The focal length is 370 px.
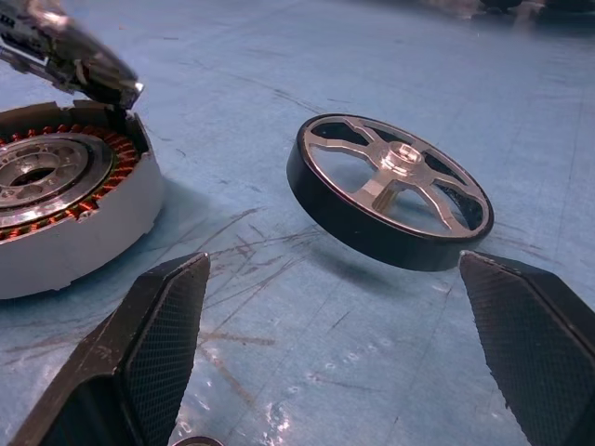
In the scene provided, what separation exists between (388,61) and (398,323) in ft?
0.878

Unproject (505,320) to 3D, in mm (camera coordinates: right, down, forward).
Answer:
(47, 21, 81)

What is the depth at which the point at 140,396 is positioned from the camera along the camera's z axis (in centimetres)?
6.2

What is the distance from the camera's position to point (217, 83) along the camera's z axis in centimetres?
27.7

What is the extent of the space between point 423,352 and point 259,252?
0.237 feet

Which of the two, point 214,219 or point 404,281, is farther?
point 214,219

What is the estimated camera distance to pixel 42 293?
135 millimetres

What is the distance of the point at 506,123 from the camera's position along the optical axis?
246mm

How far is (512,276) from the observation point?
7.9 centimetres

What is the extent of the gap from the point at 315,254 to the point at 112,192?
0.262ft

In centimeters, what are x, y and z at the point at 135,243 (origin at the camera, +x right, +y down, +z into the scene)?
(-6.7, 0.8, 15.5)

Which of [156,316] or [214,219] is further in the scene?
[214,219]

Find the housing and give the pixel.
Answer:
(70, 209)

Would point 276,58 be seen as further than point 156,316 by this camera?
Yes

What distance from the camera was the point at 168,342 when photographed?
73 millimetres

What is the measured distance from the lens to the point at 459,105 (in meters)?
0.263

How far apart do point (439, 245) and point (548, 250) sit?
0.077m

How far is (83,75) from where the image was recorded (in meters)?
0.139

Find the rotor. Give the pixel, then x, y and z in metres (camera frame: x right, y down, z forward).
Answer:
(390,199), at (0.038, -0.010, 0.142)
